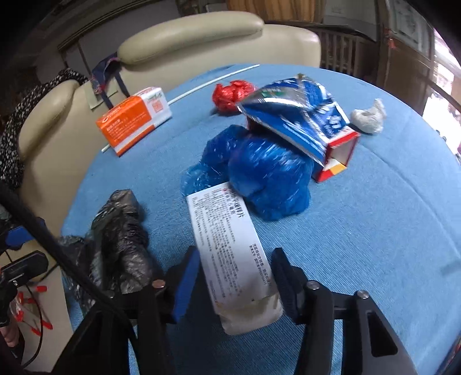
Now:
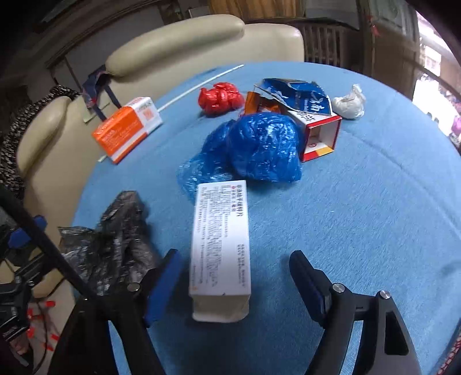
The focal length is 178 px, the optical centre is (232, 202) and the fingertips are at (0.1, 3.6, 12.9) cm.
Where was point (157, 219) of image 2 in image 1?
[157, 225]
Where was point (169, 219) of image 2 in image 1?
[169, 227]
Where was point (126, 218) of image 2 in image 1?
[120, 220]
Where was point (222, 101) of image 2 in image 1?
[238, 100]
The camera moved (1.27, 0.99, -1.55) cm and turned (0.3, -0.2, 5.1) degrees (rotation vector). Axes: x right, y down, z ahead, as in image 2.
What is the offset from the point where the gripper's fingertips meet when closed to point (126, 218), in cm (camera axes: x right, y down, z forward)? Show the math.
Same point in image 1: (120, 220)
Lens distortion: too large to triangulate
Depth by eye: about 14.1 cm
Right of the camera: about -9.7 cm
Down from the camera: about 1.4 cm
Offset = (right, down, depth) - fingertips = (-9.7, 1.4, 14.1) - (0.1, 3.6, 12.9) = (-9.8, -2.2, 1.2) cm
If I closed now, would that point be between the fingertips? no
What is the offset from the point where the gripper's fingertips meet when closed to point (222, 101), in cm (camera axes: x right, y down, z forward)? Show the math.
Same point in image 1: (238, 100)
Lens distortion: too large to triangulate
Depth by eye: about 26.1 cm
Right of the camera: about -1.6 cm
Down from the camera: about -16.9 cm
Offset = (right, down, depth) - fingertips = (-1.6, -16.9, 26.1) - (0.1, 3.6, 12.9) = (-1.7, -20.5, 13.2) cm
If I closed now, would that point be between the fingertips? no
